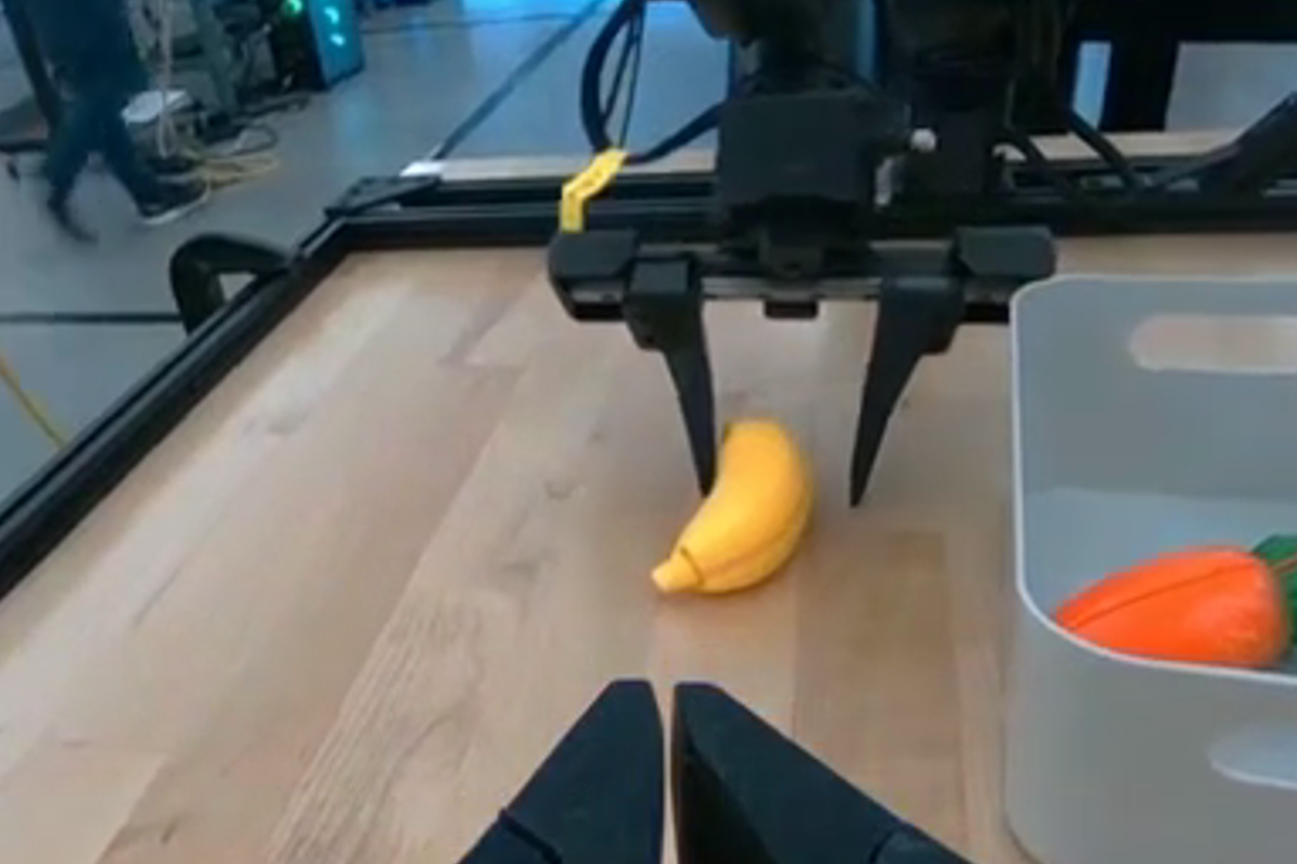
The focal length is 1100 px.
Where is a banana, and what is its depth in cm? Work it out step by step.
Location: (739, 540)
Edges: (704, 500), (798, 548)
Size in the image = √((798 - 704)² + (548 - 500)²) = 106 px
Physical size ≈ 3.6 cm
Depth = focal length · physical size / size in the image = 1100 · 3.6 / 106 = 37.4 cm
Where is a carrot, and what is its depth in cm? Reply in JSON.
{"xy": [1214, 604], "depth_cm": 29.0}
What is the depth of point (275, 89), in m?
4.224
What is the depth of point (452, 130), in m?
3.642
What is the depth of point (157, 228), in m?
3.223
